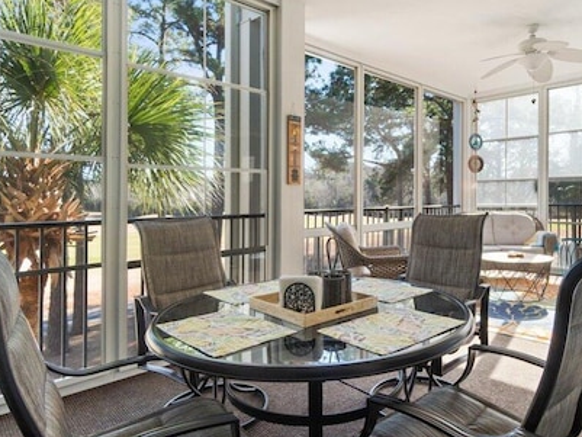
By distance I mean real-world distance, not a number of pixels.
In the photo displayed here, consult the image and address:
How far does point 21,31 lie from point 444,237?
2.70 meters

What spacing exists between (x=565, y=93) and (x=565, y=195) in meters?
1.43

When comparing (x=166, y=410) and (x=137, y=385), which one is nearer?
(x=166, y=410)

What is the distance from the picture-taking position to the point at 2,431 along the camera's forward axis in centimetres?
255

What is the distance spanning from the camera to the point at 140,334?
2.35m

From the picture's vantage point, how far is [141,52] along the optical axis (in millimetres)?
3112

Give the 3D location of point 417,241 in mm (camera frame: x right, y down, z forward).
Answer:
(781, 140, 2709)

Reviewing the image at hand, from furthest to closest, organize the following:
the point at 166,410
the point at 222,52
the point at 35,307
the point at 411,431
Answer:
the point at 222,52 > the point at 35,307 > the point at 166,410 > the point at 411,431

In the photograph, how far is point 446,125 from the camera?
6634 mm

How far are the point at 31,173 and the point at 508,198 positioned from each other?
6.03 m

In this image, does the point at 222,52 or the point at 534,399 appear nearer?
the point at 534,399

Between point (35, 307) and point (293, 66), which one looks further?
point (293, 66)

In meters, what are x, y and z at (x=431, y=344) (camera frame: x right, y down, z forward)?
(0.44, 0.39, 1.38)

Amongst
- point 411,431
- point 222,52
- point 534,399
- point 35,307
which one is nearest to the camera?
point 534,399

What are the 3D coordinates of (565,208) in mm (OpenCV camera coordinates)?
(3813, -134, 5821)

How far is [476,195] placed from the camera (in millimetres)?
6874

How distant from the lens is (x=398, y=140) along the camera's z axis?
5849mm

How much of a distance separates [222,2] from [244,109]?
0.84 meters

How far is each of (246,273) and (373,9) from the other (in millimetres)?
2552

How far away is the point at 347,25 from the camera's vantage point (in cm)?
425

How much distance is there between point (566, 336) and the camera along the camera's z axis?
974 mm

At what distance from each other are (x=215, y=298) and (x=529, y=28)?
3.91 m

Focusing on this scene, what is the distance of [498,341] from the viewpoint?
3.36 meters
